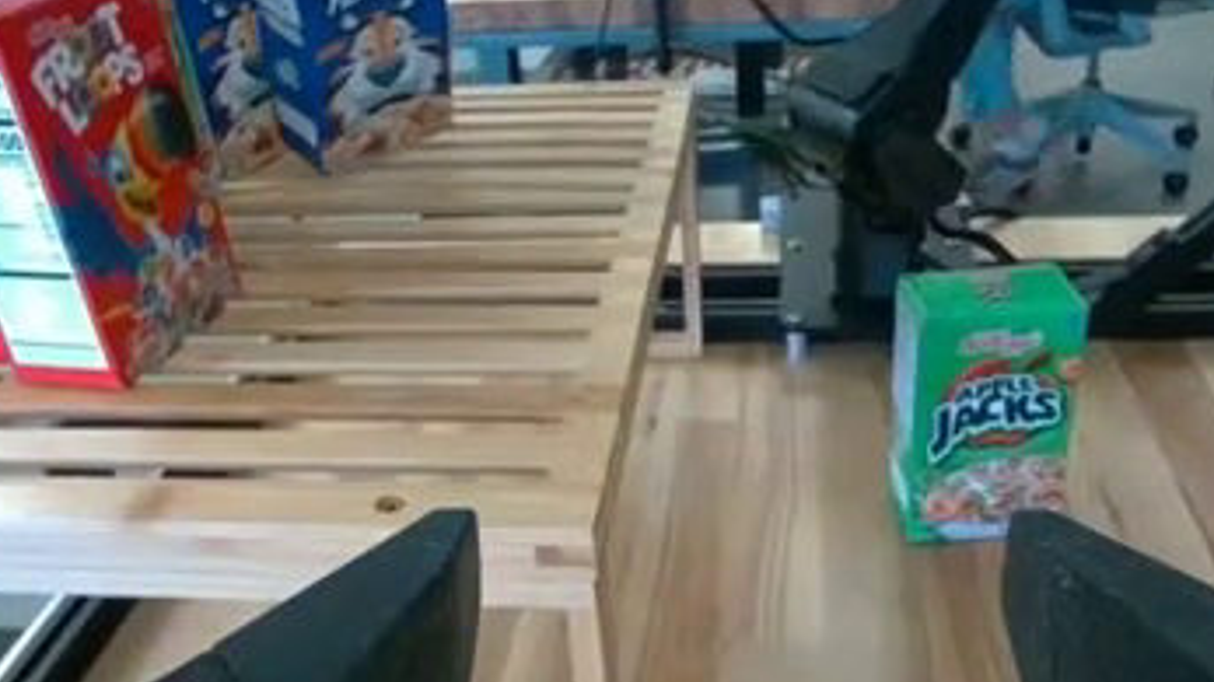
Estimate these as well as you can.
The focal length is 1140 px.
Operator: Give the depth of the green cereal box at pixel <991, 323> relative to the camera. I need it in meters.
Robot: About 0.480 meters from the camera.
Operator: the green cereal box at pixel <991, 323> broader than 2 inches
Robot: Yes
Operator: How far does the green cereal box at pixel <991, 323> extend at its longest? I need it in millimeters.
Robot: I'd say 126 millimeters.
